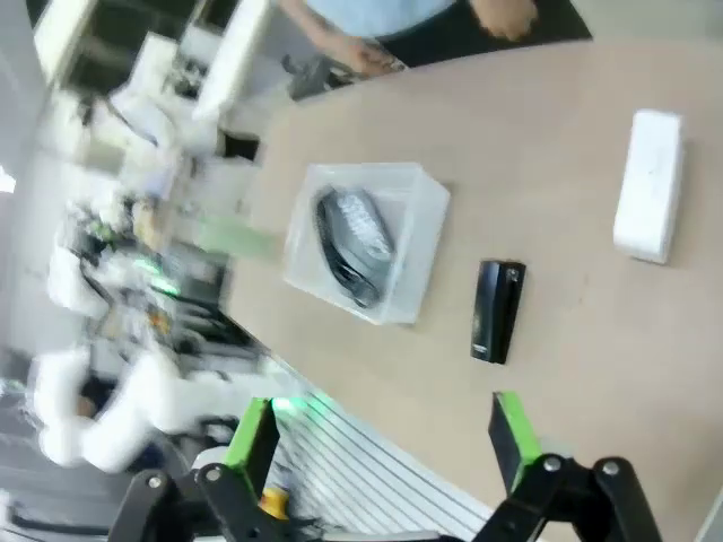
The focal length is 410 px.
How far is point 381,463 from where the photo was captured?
0.758 metres

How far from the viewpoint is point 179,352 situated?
2.277 meters

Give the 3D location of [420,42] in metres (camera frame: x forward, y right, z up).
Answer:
(0.635, 0.104, 0.419)

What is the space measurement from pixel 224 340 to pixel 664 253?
96.26 inches

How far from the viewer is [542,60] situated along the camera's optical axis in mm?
466

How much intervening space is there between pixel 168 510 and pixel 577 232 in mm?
443

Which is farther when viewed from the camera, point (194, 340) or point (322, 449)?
point (194, 340)

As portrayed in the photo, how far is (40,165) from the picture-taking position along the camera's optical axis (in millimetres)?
3856

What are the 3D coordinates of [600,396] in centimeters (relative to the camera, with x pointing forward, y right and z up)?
(35.4, 24.1, -11.9)

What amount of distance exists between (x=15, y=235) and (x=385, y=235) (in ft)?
17.758

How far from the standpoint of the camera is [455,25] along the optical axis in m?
0.581

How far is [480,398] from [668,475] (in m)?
0.244

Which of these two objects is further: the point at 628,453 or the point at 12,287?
the point at 12,287

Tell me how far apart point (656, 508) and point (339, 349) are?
1.788 ft

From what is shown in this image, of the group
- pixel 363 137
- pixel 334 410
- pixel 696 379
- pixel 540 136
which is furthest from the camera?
pixel 334 410

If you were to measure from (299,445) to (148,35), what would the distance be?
5488mm

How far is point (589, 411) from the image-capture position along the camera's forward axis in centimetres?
36.0

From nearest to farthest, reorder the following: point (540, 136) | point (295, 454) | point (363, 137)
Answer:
1. point (540, 136)
2. point (363, 137)
3. point (295, 454)

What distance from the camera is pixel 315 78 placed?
6.441 ft

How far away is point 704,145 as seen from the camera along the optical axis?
29.6 cm

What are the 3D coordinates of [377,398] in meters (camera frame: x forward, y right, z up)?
(0.606, 0.024, -0.181)

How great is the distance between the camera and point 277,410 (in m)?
1.004

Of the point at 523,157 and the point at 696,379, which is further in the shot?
the point at 523,157
